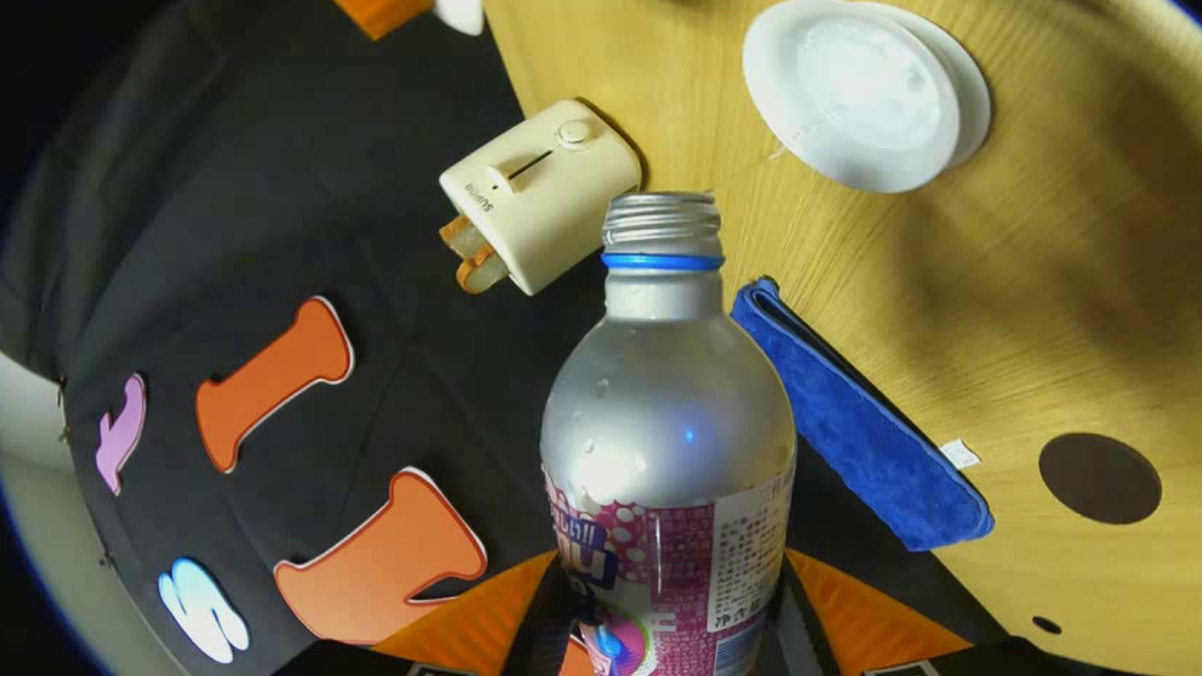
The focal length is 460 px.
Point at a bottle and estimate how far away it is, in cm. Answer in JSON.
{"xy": [666, 414], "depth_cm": 8.7}
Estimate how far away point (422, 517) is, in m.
0.427
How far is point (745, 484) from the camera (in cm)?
9.0
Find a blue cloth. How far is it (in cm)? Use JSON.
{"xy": [921, 497], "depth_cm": 35.5}
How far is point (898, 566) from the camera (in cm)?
44.4
